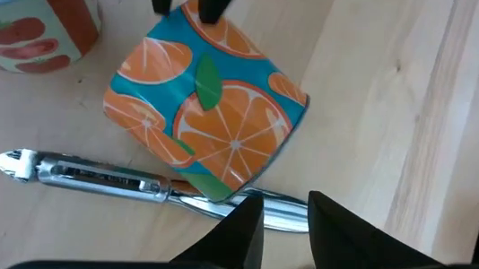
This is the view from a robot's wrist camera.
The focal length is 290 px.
Which way do you tap the metal peeler, right or left in this view, to close the gap between it and the orange-slice label at pixel (206, 113)? right
Suppose a toy car drives from the metal peeler straight to the photo's right side. Does it have to cross the middle of the photo? yes
Which direction, right or left from the camera's perspective, does the tomato label at pixel (30, 23) travel if someone pushes it directly toward the orange-slice label at pixel (206, 113)? right
